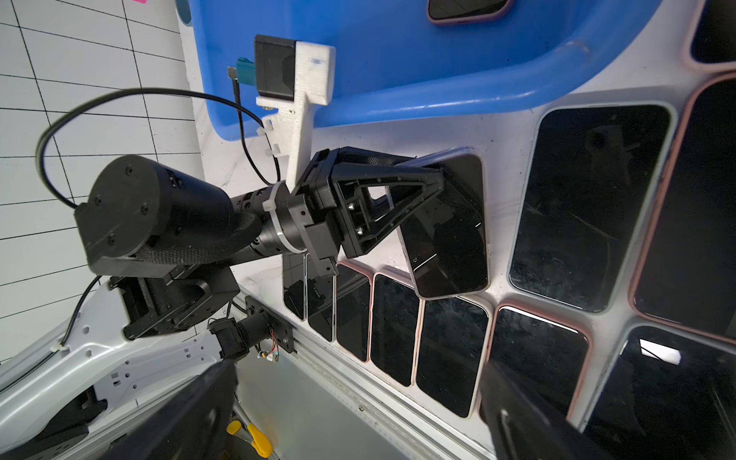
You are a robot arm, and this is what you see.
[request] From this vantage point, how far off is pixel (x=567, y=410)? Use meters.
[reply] Estimated at 0.236 meters.
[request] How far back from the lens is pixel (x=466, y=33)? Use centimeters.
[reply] Its depth is about 22.9 centimeters.
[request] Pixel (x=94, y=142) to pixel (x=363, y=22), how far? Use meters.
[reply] My estimate is 0.673 meters.
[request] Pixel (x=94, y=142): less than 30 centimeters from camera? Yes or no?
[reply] No
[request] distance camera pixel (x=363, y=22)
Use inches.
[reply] Roughly 11.7 inches.
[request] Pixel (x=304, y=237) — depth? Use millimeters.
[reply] 186 millimeters from the camera.
